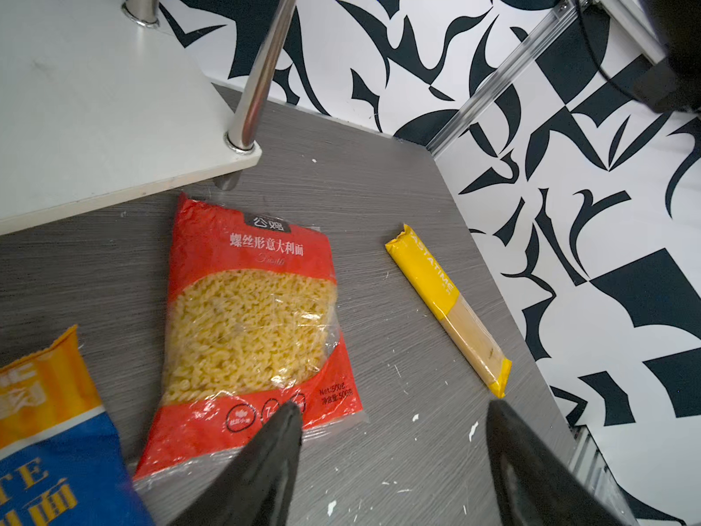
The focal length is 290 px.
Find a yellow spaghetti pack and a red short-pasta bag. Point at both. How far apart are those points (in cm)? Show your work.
Yellow spaghetti pack: pixel (420, 267), depth ≈ 48.9 cm
Red short-pasta bag: pixel (254, 338), depth ≈ 26.4 cm
Difference across the image ≈ 18.1 cm
Depth difference = 48.9 − 26.4 = 22.5 cm
Distance = √(difference across the image² + depth difference²) = √(18.1² + 22.5²) = 28.9 cm
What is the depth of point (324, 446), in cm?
29.5
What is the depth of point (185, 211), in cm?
28.0
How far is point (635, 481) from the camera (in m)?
0.593
